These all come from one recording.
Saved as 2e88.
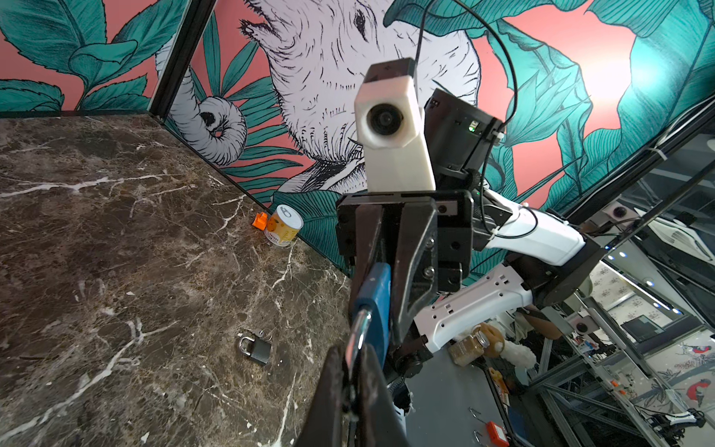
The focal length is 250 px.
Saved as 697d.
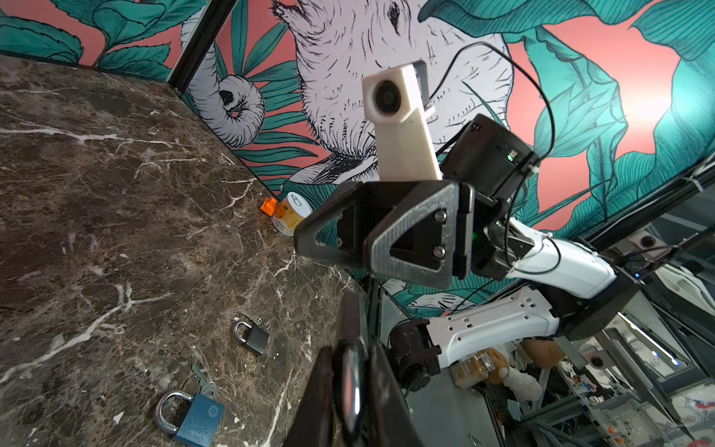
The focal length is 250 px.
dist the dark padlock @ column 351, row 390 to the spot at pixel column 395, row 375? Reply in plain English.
Between the dark padlock @ column 351, row 390 and the spot at pixel column 395, row 375, the distance is 0.394 meters.

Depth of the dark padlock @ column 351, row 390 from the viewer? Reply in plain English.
From the look of it, the dark padlock @ column 351, row 390 is 0.071 meters from the camera.

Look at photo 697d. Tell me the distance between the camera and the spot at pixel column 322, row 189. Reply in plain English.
In camera coordinates, the spot at pixel column 322, row 189 has a depth of 0.711 meters.

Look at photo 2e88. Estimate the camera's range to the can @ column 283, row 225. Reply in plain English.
The range from the camera to the can @ column 283, row 225 is 0.585 meters.

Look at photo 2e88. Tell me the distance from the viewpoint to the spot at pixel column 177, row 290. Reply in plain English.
Relative to the camera, the spot at pixel column 177, row 290 sits at a depth of 0.384 meters.

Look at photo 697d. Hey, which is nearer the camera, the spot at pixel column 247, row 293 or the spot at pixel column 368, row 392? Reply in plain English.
Of the spot at pixel column 247, row 293 and the spot at pixel column 368, row 392, the one in front from the camera's view is the spot at pixel column 368, row 392.

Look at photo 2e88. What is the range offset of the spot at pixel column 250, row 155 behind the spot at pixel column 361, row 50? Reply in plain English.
The spot at pixel column 250, row 155 sits deeper in the scene than the spot at pixel column 361, row 50, by 0.126 meters.

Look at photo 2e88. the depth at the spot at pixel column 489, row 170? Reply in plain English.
The spot at pixel column 489, row 170 sits 0.652 meters from the camera.

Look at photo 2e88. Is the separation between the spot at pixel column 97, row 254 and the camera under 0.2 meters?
nope

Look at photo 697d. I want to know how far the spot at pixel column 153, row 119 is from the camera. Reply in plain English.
The depth of the spot at pixel column 153, row 119 is 0.495 meters.

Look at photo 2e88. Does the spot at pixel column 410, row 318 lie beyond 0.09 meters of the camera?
yep

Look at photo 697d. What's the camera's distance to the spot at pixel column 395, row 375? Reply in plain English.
The spot at pixel column 395, row 375 lies at roughly 0.405 meters from the camera.

